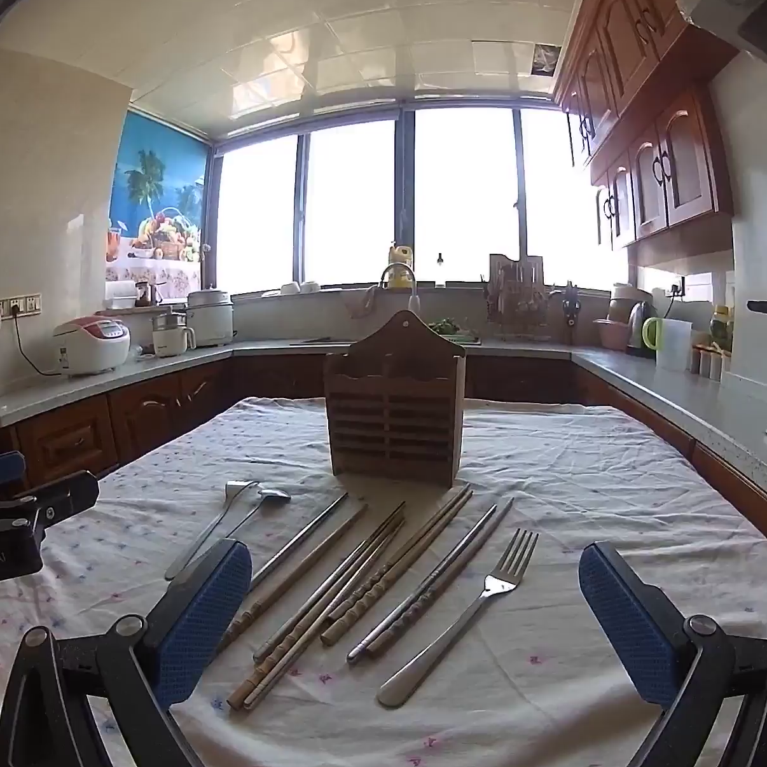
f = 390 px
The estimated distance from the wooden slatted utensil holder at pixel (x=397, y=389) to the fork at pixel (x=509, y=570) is 0.21 metres.
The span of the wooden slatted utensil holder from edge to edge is 0.15 metres.
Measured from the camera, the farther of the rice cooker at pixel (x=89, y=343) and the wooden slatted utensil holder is the rice cooker.
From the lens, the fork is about 0.27 metres away.
